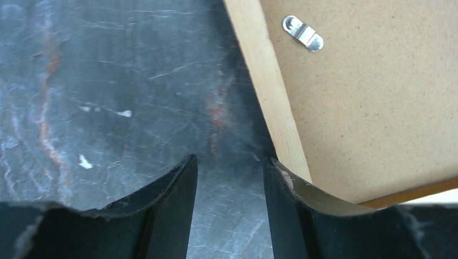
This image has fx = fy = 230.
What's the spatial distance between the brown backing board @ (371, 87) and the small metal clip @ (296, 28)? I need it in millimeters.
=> Around 54 millimeters, point to point.
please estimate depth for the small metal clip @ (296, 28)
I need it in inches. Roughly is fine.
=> Depth: 5 inches.
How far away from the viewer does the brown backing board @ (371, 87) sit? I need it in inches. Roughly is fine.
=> Depth: 5 inches.
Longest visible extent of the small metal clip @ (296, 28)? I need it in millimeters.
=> Approximately 24 millimeters.
